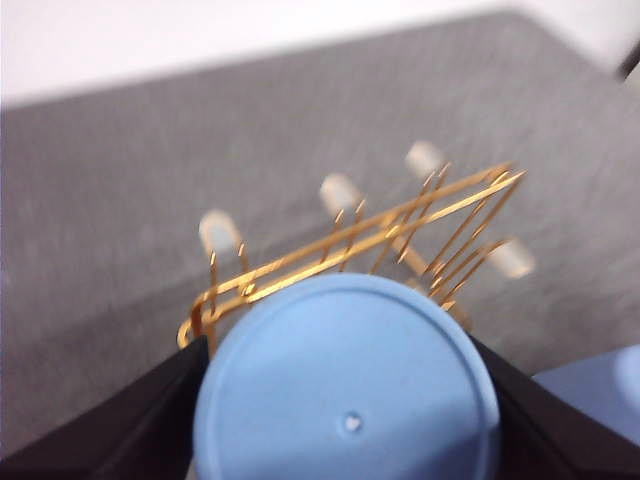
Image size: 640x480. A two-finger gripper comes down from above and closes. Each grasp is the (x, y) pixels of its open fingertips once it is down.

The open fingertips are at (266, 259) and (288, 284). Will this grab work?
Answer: Yes

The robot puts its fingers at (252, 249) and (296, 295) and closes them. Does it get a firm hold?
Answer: Yes

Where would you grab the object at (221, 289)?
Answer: [[278, 257], [299, 282]]

